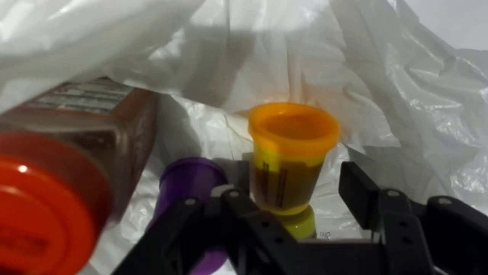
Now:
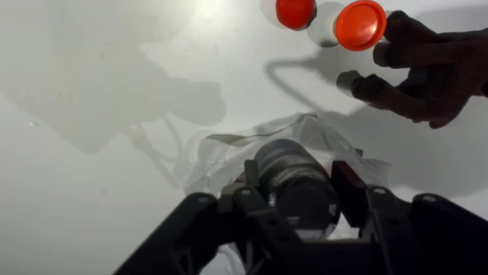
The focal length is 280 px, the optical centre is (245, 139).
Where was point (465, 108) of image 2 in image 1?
out of view
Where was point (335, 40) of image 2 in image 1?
out of view
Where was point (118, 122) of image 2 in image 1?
out of view
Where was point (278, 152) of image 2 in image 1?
moved
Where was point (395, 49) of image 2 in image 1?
out of view
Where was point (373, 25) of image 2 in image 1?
out of view
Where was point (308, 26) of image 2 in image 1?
out of view
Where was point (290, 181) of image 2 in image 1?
moved
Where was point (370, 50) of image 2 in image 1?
out of view
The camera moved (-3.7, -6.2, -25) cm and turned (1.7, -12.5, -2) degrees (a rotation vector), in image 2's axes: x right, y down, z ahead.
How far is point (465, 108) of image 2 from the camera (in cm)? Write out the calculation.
Match in image 1: out of view, so can't triangulate
Depth ~ 37.0 cm
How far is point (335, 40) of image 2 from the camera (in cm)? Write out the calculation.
Match in image 1: out of view, so can't triangulate
Depth ~ 35.3 cm
